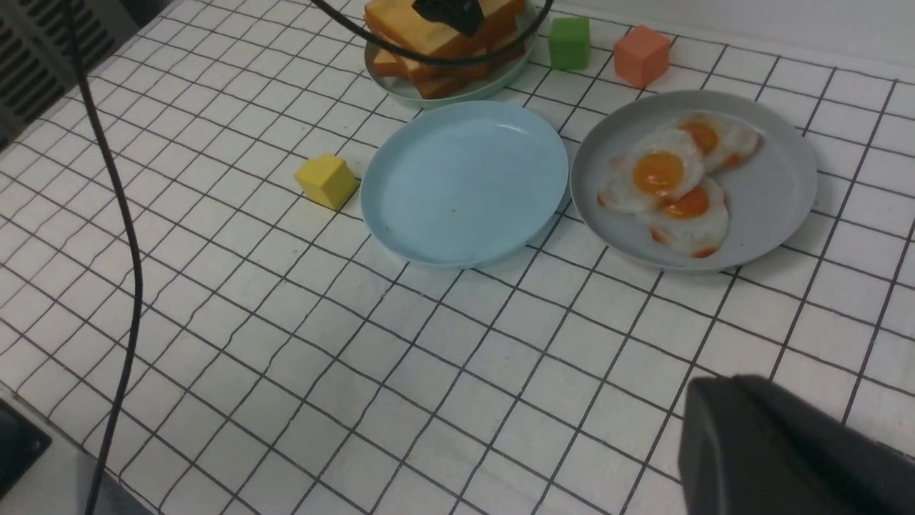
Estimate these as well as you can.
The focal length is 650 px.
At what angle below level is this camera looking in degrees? approx. 53°
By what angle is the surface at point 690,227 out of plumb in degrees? approx. 85°
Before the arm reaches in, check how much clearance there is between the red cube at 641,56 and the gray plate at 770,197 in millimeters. approx. 31 mm
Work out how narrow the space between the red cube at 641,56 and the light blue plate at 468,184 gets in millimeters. approx. 94 mm
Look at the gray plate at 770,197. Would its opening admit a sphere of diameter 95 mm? yes
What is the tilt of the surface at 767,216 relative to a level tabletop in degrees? approx. 6°
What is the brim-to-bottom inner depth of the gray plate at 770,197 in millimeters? approx. 17 mm
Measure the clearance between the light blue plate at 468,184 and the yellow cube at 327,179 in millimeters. approx. 15 mm
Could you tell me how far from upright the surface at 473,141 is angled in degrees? approx. 88°
